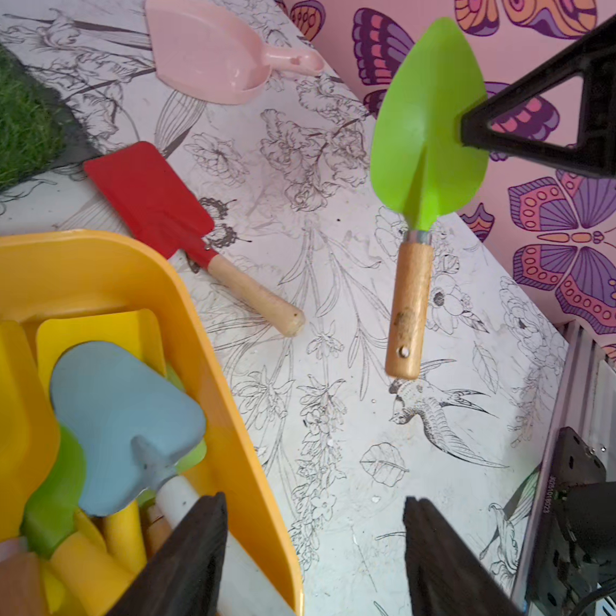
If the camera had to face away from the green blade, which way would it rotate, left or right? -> Right.
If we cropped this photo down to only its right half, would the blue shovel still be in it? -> No.
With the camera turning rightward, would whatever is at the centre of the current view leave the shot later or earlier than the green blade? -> Later.
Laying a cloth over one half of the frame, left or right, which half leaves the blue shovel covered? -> Left.
